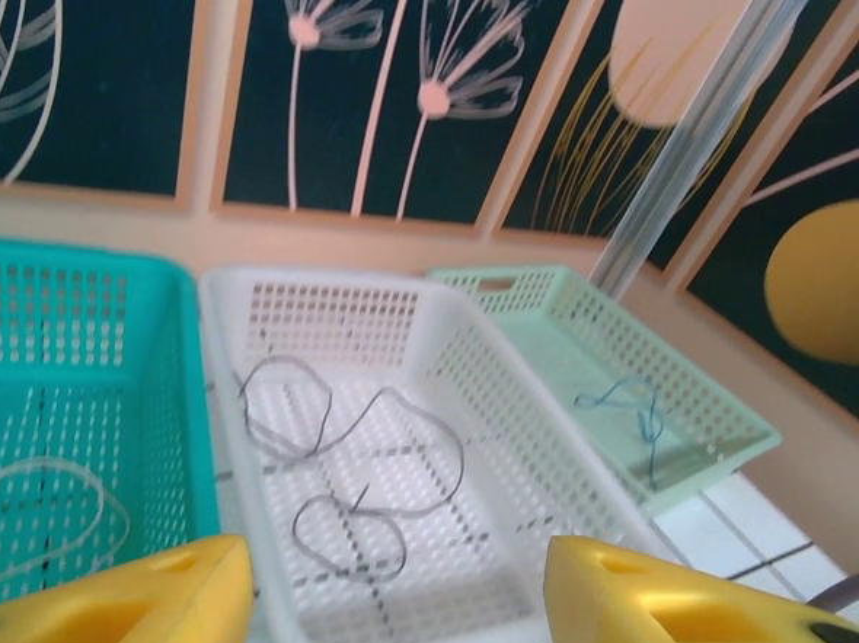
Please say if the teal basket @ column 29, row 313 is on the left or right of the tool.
It's left for the teal basket @ column 29, row 313.
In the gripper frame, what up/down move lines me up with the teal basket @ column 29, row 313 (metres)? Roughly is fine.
The gripper should go 0.10 metres down.
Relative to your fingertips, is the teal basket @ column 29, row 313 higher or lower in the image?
The teal basket @ column 29, row 313 is higher in the image.
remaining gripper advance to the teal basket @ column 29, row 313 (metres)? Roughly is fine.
Something like 0.34 metres.
